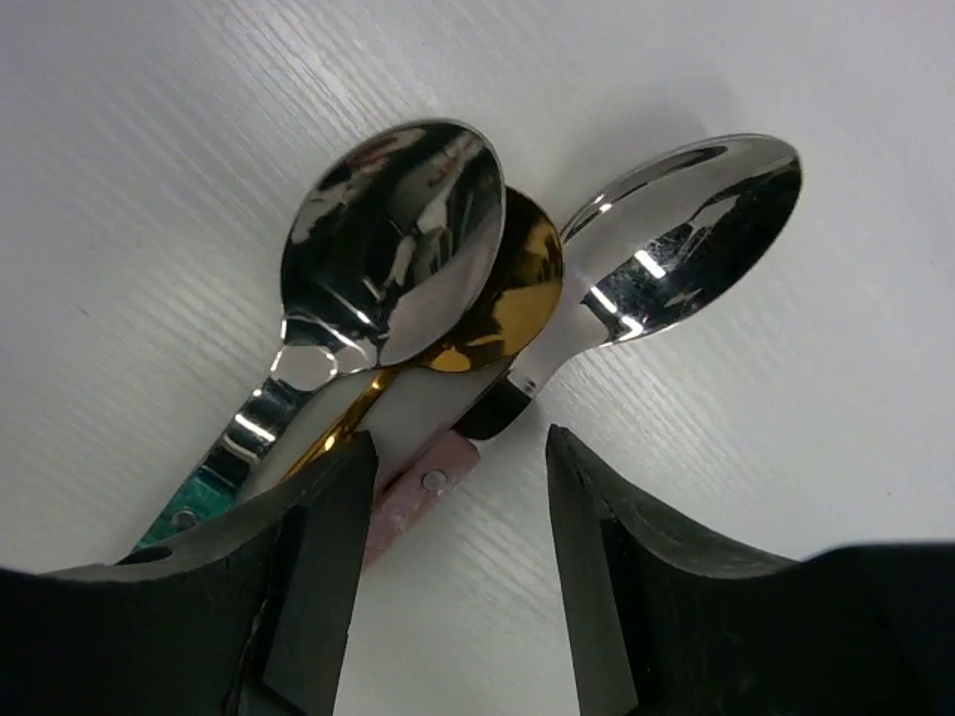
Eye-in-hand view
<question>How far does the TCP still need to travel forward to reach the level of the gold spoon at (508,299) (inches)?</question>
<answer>Around 0.4 inches to go.</answer>
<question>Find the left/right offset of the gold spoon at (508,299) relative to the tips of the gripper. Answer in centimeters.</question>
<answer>From here, 1.1 centimeters right.</answer>
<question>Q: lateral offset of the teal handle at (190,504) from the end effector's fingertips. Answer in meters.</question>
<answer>About 0.064 meters left, I think.</answer>
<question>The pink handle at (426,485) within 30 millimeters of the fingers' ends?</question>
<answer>Yes</answer>
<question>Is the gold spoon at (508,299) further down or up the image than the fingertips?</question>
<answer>In the image, the gold spoon at (508,299) appears further up.</answer>
